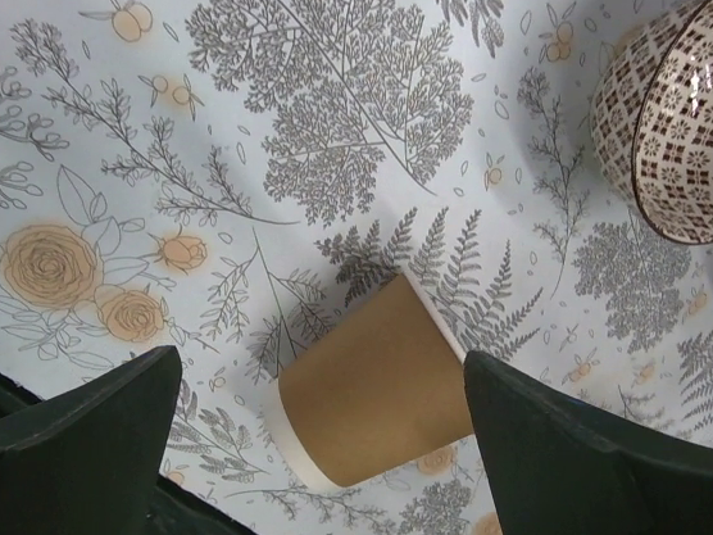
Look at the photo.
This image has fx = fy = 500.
| the patterned bowl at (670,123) along-axis offset from the gripper tips | 0.159 m. |
| the floral table cover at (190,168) left/right of gripper | Left. |
| the cup at (373,398) depth along approach from the gripper tips | 0.020 m. |
| depth at the floral table cover | 0.217 m. |
| side shift to align with the cup at (373,398) | Right 0.021 m. |
